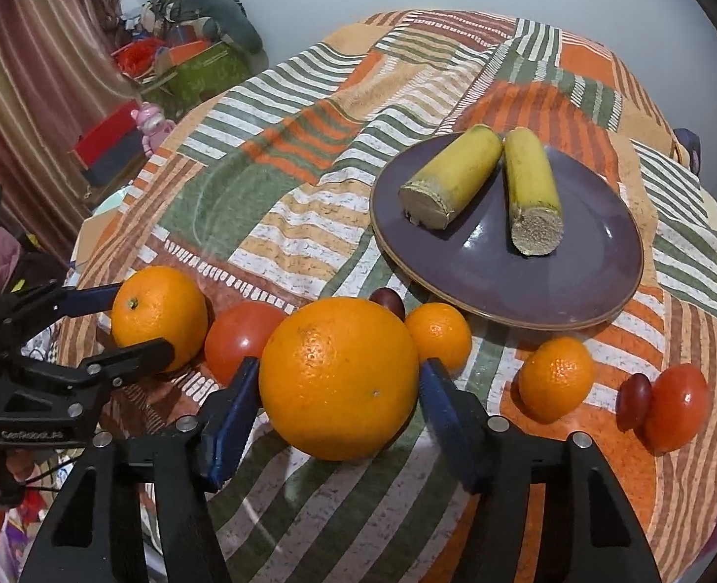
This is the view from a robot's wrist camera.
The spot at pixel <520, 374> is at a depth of 12 centimetres.
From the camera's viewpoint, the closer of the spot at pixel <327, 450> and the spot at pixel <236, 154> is the spot at pixel <327, 450>.
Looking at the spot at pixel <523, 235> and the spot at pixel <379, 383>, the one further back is the spot at pixel <523, 235>.
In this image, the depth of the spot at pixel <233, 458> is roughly 7 centimetres.
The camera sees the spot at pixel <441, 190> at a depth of 16 centimetres.
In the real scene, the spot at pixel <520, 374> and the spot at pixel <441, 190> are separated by 10 centimetres, point to point.
